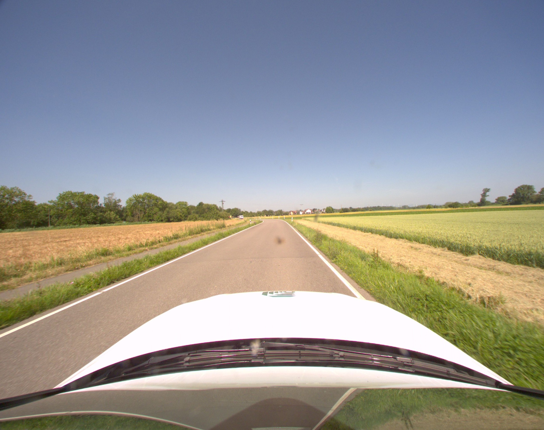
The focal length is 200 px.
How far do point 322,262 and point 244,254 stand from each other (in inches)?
124

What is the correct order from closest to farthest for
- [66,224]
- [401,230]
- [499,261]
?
[499,261], [401,230], [66,224]

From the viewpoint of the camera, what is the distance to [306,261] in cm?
660

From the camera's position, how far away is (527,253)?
22.5ft

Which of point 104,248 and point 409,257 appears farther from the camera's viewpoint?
point 104,248

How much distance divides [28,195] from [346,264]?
319 ft

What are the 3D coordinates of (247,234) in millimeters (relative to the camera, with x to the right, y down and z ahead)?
(-2430, 1744, 17536)

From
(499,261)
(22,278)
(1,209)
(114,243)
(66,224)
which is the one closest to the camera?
(22,278)

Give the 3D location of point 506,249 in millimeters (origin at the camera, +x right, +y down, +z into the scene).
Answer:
(8452, 1301, 7451)

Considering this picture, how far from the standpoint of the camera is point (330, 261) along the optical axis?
21.5 feet

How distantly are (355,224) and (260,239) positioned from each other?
14.4 metres

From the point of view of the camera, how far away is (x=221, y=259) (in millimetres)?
7260

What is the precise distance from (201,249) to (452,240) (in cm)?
1218

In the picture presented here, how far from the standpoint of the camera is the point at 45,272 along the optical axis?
726 centimetres

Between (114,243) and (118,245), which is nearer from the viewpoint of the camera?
(118,245)

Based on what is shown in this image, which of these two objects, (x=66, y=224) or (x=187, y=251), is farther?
(x=66, y=224)

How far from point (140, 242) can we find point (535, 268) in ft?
61.8

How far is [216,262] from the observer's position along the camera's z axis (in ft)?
22.8

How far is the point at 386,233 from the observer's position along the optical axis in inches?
625

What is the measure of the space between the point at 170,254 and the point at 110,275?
3.06 meters

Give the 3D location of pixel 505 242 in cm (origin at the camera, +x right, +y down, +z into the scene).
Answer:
(913, 114, 810)

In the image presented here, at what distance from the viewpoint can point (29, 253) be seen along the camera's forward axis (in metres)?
10.4

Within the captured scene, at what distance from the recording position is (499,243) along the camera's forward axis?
8.18 meters
